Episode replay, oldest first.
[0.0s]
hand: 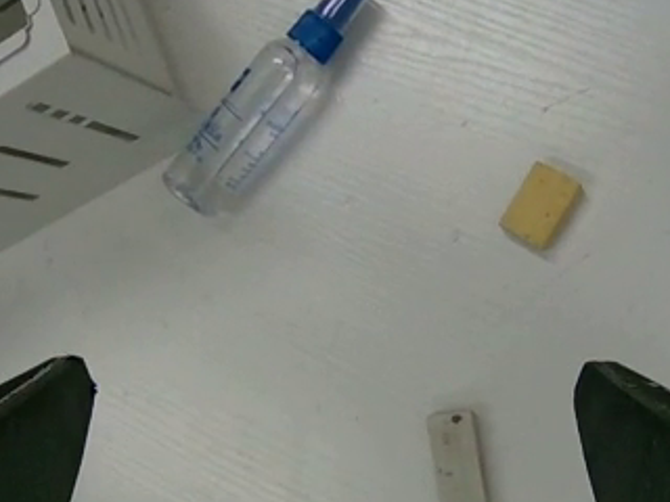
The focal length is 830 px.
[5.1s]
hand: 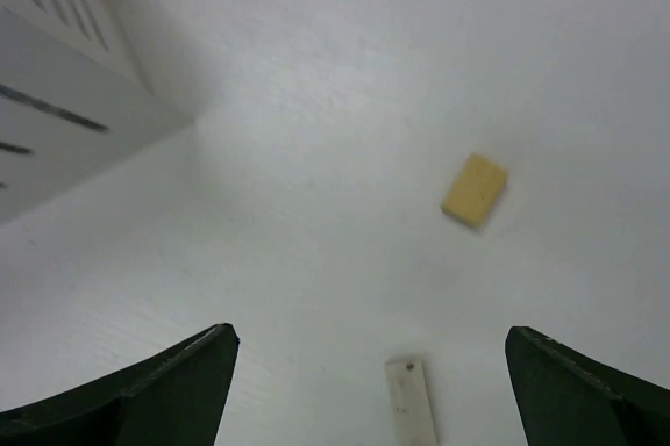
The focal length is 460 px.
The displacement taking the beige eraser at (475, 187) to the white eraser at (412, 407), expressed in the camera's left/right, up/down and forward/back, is 0.03 meters to the left, 0.11 meters down and 0.01 meters forward.
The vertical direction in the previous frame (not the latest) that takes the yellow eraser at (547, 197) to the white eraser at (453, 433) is down.
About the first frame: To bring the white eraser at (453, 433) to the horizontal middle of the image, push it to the left.
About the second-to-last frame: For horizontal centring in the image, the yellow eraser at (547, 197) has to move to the left.
